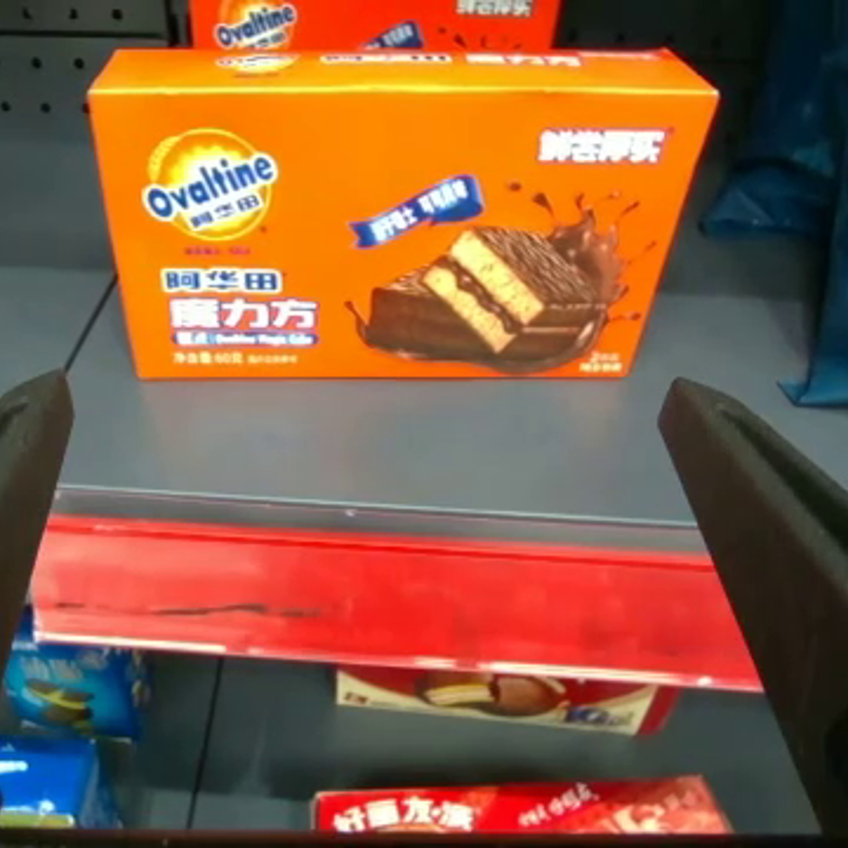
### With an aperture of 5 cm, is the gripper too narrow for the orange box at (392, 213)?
Yep.

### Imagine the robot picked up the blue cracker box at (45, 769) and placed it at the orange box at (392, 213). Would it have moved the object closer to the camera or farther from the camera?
Closer.

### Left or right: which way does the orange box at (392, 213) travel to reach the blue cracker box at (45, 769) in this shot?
Left.

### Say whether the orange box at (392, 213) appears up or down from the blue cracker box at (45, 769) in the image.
Up.

